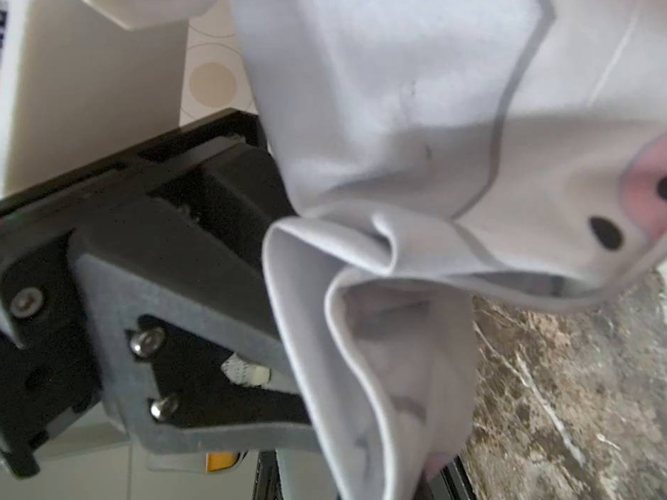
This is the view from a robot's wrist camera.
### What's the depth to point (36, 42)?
That's 10.2 centimeters.

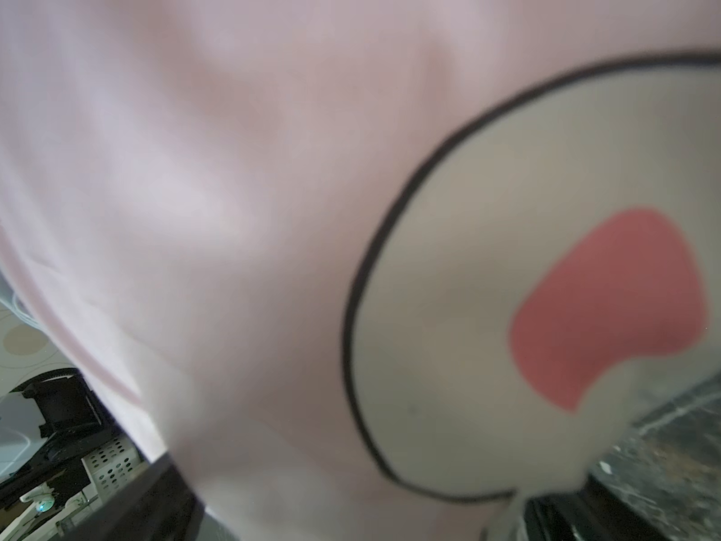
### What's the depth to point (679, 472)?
That's 11.4 centimeters.

